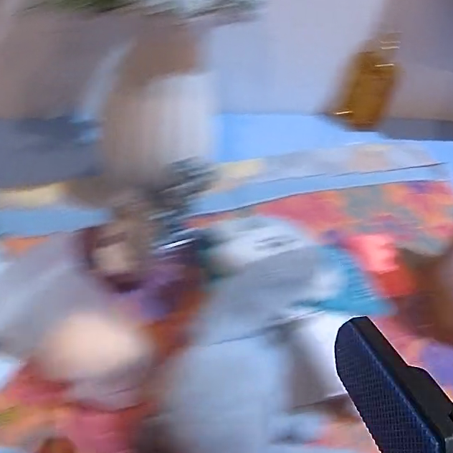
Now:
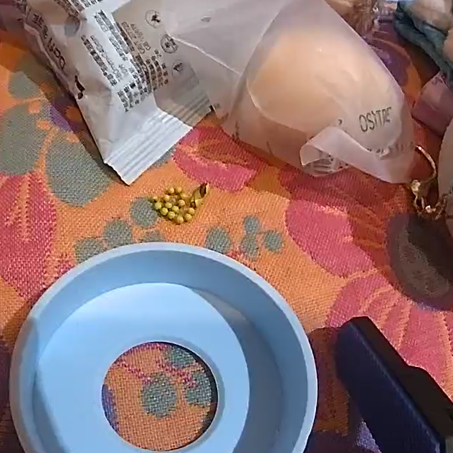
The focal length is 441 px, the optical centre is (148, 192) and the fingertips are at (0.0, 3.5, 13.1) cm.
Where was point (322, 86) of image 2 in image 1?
[75, 359]
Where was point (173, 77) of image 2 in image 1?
[3, 340]
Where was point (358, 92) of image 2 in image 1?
[100, 359]
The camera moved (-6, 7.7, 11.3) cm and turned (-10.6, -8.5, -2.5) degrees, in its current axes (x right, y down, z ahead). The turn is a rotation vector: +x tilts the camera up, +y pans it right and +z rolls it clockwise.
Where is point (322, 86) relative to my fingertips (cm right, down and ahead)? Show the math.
In image 1: (75, 359)
Lens distortion: too large to triangulate
Depth ~ 12.3 cm
Right of the camera ~ 5.2 cm
Down from the camera ~ -3.2 cm
From the fingertips = (right, down, depth) - fingertips = (5.2, -3.2, 12.3) - (0.0, 3.5, 13.1) = (5.2, -6.7, -0.8) cm
Between the fingers? no
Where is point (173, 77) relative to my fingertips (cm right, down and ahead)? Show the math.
In image 1: (3, 340)
Lens distortion: too large to triangulate
Depth ~ 14.9 cm
Right of the camera = (x - centre x) * depth / focal length = (173 - 148) * 14.9 / 441 = 0.8 cm
Down from the camera = (y - centre y) * depth / focal length = (77 - 192) * 14.9 / 441 = -3.9 cm
From the fingertips = (right, down, depth) - fingertips = (0.8, -3.9, 14.9) - (0.0, 3.5, 13.1) = (0.8, -7.4, 1.8) cm
Between the fingers? no
